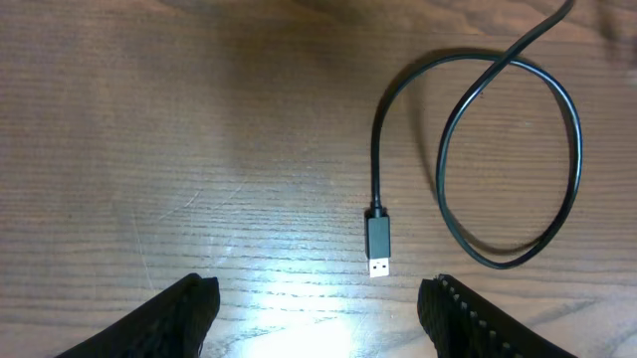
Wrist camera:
I need to know if the spot at pixel 308,23 is closer than 0.078 metres to the camera. Answer in JSON.
Answer: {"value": false}
is the spot at pixel 180,227 further away than 0.11 metres from cam
Answer in JSON.
Answer: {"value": true}
Checking: how far is the spot at pixel 11,191 from my camera right now in metres? Answer in JSON.
Answer: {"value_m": 0.172}
